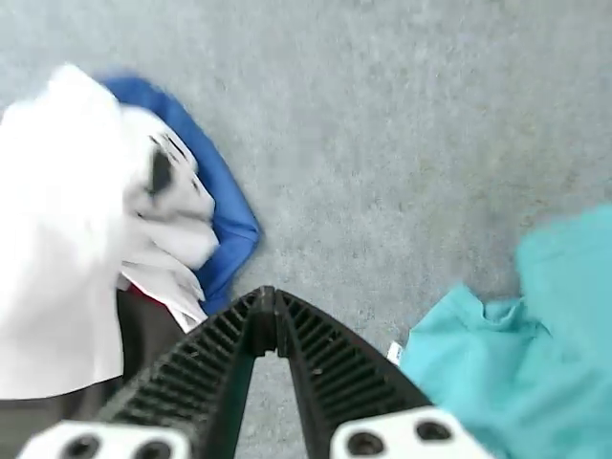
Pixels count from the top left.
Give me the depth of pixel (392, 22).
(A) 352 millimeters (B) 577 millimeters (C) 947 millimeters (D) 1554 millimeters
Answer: (A)
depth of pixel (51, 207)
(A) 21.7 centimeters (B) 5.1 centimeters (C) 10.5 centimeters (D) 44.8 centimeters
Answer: (A)
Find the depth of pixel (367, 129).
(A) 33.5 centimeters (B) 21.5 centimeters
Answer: (A)
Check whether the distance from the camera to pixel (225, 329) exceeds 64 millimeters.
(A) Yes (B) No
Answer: (A)
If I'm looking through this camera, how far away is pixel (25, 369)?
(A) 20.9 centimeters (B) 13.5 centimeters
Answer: (A)
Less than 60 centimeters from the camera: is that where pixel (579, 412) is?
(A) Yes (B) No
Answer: (A)
